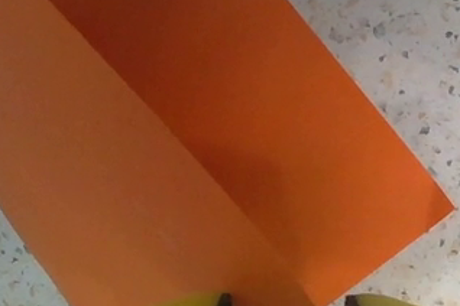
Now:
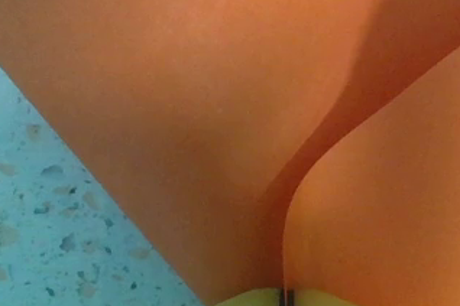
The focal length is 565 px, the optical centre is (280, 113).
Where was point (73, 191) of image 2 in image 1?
out of view
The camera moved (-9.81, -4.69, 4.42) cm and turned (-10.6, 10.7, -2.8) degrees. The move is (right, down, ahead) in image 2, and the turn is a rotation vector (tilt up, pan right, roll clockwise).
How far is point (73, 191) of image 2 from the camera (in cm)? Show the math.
Same point in image 1: out of view, so can't triangulate
Estimated depth ≈ 9.2 cm
